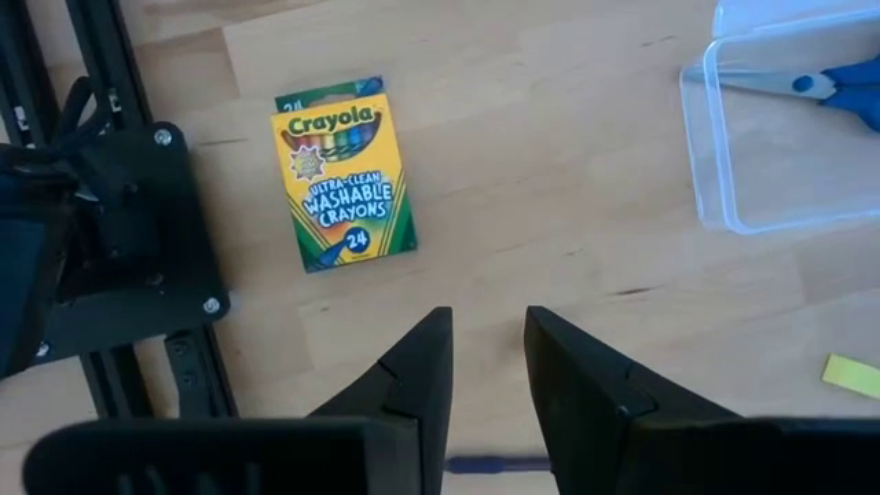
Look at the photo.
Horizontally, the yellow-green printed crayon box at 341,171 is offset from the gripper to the left.
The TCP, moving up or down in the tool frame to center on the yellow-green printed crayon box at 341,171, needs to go 0.4 inches up.
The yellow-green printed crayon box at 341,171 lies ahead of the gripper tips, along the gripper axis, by 7.0 inches.
